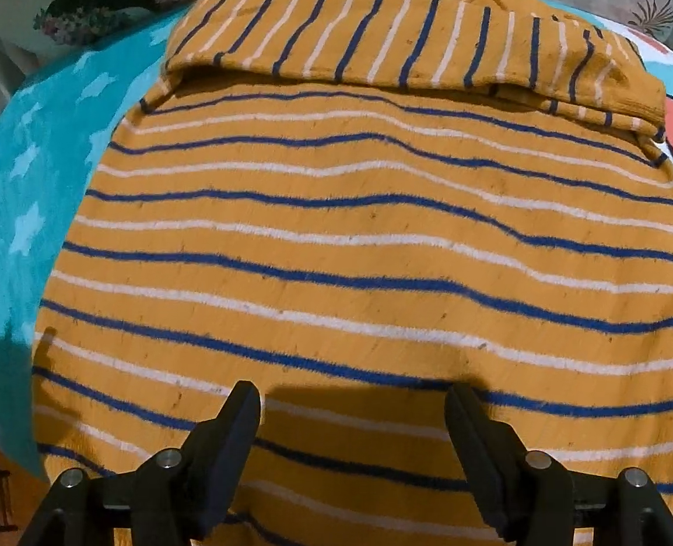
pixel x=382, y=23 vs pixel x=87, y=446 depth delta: 73 mm
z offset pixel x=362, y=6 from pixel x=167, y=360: 62 mm
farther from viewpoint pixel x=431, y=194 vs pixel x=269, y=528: pixel x=431, y=194
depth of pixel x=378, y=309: 152 mm
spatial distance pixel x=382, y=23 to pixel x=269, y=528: 303 mm
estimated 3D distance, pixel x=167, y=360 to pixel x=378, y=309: 102 mm
